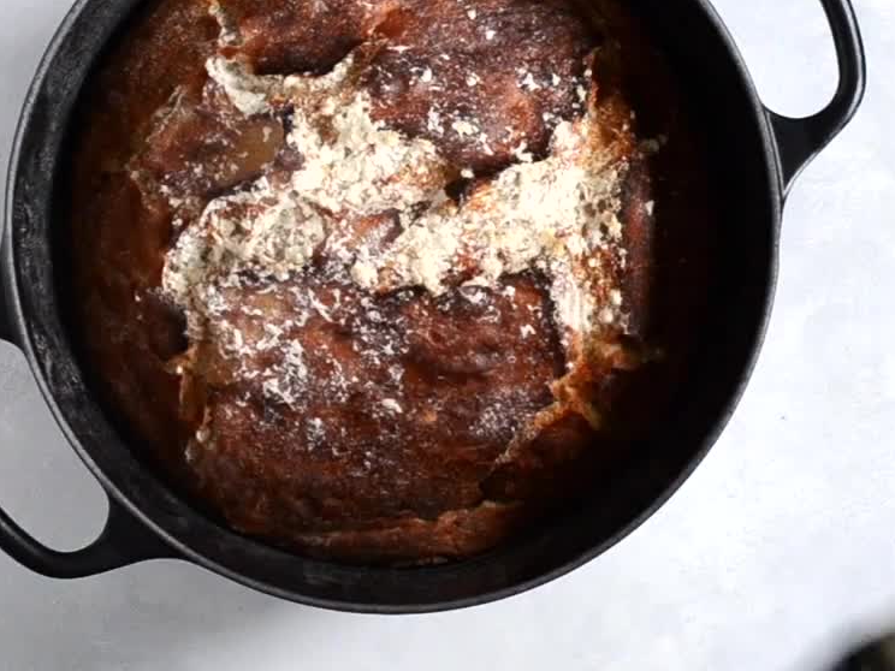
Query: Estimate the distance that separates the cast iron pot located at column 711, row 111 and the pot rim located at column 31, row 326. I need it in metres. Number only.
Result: 0.240
